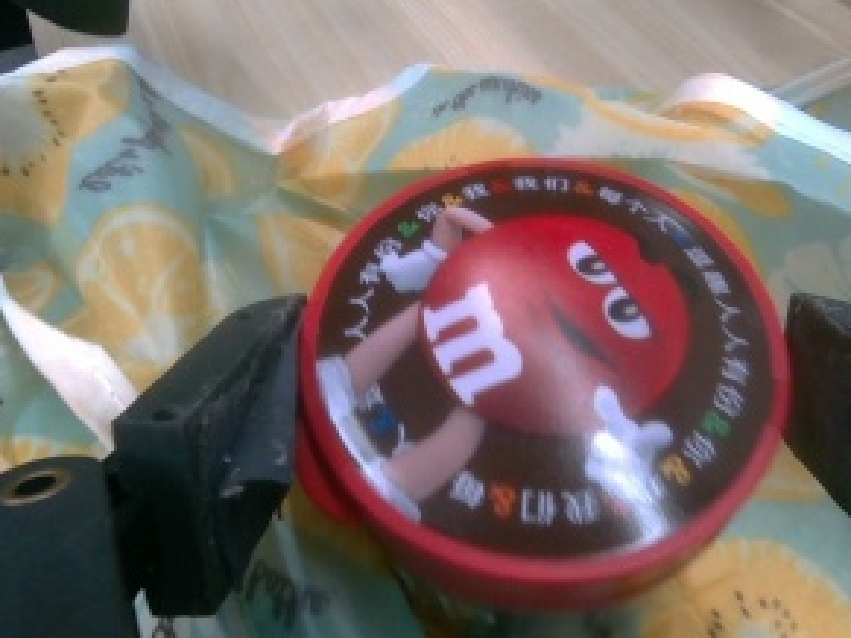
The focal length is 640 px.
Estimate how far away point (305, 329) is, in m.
0.08
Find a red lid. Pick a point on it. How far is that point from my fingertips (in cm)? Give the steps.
Where the fingertips would meet: at (537, 324), depth ≈ 11.2 cm
Red lid: at (545, 373), depth ≈ 6.9 cm
Ahead = object depth - fingertip depth = 6.9 - 11.2 = -4.3 cm
Right of the fingertips ≈ -0.3 cm
Down from the fingertips ≈ 0.3 cm
Total distance = √(ahead² + right² + down²) = √((-4.3)² + (-0.3)² + 0.3²) = 4.3 cm
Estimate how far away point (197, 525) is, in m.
0.06
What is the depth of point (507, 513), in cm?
6.2
